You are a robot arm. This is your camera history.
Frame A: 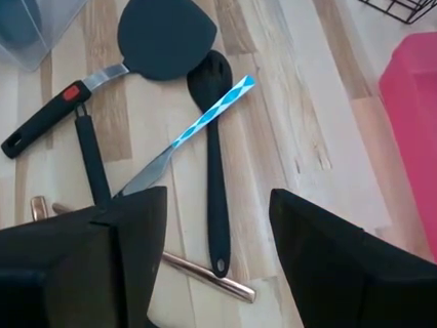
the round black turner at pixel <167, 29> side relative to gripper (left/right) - left
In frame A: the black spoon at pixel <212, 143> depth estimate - 38 cm
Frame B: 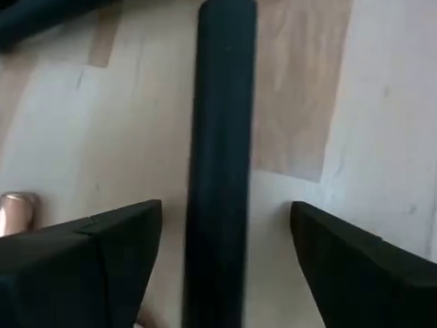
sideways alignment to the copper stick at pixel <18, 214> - left 7 cm
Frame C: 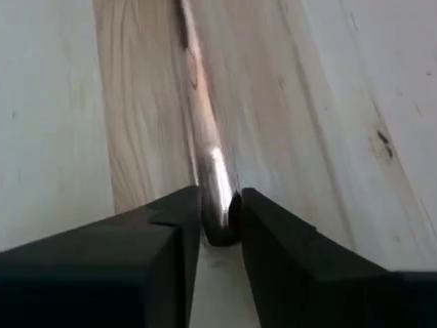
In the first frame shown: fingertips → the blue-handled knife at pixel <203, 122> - 27 cm
